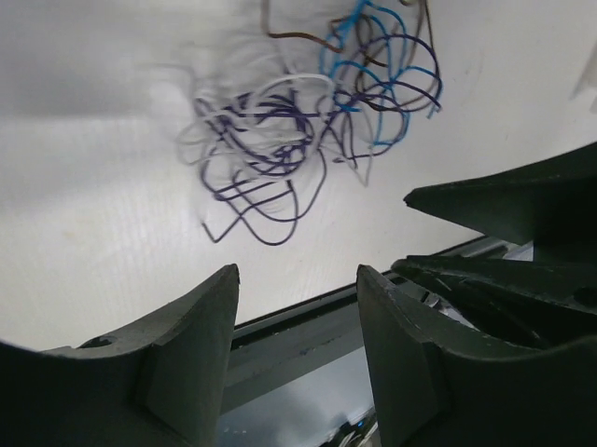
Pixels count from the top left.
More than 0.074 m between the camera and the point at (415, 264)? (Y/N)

Y

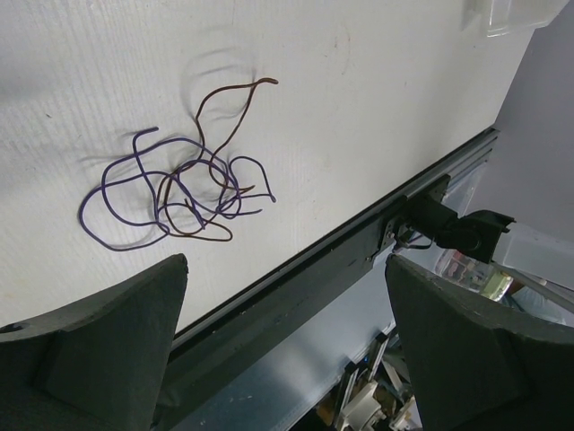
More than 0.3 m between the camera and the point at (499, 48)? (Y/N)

Y

